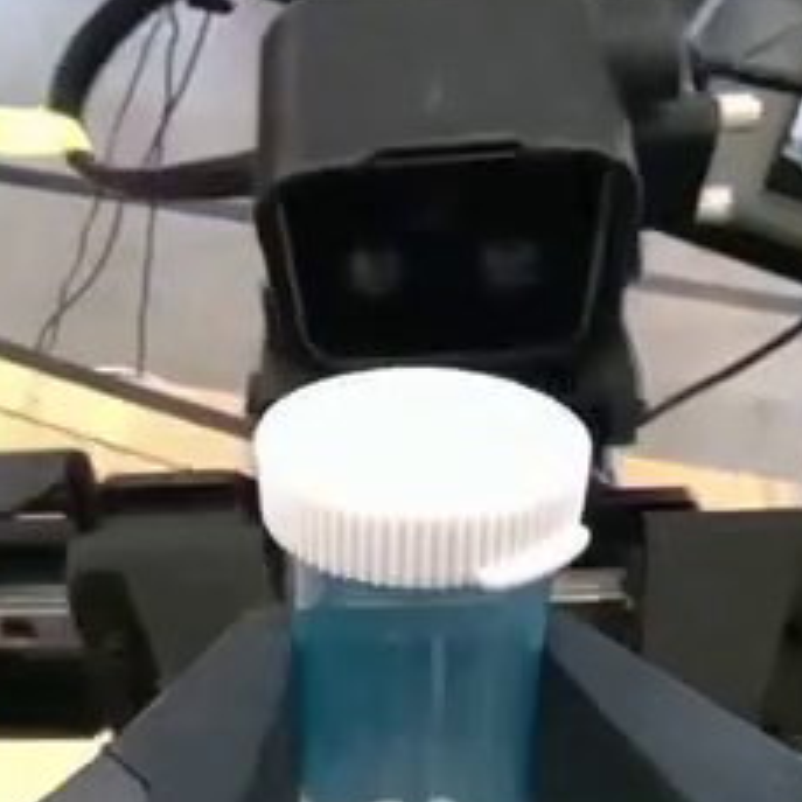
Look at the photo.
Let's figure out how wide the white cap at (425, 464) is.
2.5 centimeters.

